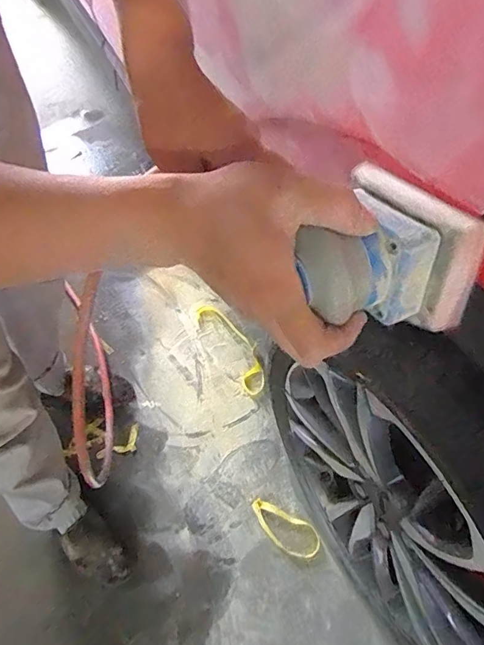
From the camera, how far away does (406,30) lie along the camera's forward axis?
0.25m

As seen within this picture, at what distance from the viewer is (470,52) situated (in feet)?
0.74

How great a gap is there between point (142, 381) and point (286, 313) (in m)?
0.91

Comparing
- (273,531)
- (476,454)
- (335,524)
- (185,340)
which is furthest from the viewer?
(185,340)

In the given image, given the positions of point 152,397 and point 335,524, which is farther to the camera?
point 152,397

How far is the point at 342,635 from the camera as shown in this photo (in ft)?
2.81

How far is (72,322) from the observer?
1119mm

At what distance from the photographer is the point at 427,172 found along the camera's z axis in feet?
0.85

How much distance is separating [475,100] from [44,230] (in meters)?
0.24

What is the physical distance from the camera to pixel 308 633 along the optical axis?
2.811 feet

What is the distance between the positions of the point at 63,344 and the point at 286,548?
688 millimetres

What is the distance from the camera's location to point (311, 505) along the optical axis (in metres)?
0.92

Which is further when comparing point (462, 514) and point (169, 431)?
point (169, 431)

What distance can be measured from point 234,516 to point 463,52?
92.2 centimetres

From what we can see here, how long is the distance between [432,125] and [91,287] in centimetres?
107.8

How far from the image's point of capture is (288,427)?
0.88 meters

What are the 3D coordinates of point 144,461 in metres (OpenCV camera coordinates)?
(-0.222, 0.316, 1.002)

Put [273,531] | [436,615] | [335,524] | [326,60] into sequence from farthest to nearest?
1. [273,531]
2. [335,524]
3. [436,615]
4. [326,60]

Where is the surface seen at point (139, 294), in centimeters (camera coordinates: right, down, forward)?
(-28.0, -7.4, 122.4)

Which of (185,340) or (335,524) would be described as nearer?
(335,524)

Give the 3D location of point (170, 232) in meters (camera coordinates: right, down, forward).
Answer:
(-0.042, -0.053, 0.267)

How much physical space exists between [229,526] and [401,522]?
0.44 meters

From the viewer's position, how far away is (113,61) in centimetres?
97.6
